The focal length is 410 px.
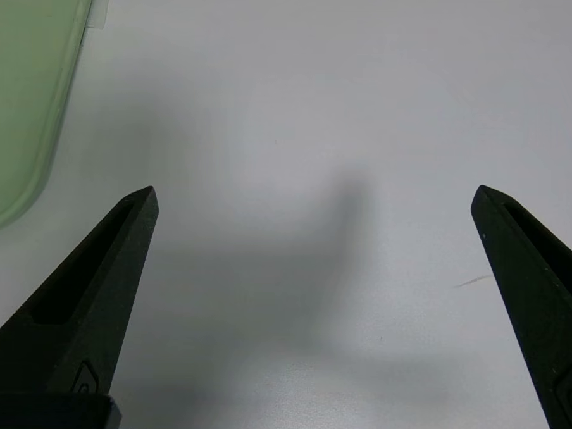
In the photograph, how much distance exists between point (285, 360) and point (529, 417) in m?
0.115

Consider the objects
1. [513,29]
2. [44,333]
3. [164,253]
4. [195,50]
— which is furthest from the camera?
[513,29]

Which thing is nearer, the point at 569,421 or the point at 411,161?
the point at 569,421

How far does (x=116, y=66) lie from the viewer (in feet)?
0.615

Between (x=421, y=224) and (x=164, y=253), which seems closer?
(x=164, y=253)

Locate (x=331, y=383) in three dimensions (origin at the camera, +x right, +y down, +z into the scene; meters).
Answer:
(0.019, 0.072, 0.174)

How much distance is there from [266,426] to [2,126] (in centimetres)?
16.8

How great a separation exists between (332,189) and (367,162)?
2.3 centimetres

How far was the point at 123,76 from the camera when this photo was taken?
18.7cm

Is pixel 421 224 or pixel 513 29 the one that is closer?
pixel 421 224

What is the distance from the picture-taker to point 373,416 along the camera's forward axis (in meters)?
0.174

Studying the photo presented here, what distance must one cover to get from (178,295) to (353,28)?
159 millimetres

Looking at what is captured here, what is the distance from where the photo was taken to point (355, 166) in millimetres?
197

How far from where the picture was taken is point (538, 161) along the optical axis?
0.216 meters

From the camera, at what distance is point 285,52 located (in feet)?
0.669

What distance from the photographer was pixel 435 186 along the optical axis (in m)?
0.202

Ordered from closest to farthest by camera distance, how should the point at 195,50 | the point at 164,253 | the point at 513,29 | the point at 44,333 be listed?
the point at 44,333
the point at 164,253
the point at 195,50
the point at 513,29

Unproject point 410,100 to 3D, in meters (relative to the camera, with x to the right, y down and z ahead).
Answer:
(0.063, -0.058, 0.210)

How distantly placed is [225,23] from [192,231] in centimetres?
10.5

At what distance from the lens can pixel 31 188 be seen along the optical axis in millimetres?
169

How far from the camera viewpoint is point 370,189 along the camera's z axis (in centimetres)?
19.6

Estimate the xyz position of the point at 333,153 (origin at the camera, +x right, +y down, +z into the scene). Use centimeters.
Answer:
(2.3, -2.9, 19.7)

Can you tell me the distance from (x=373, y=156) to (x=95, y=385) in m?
0.158
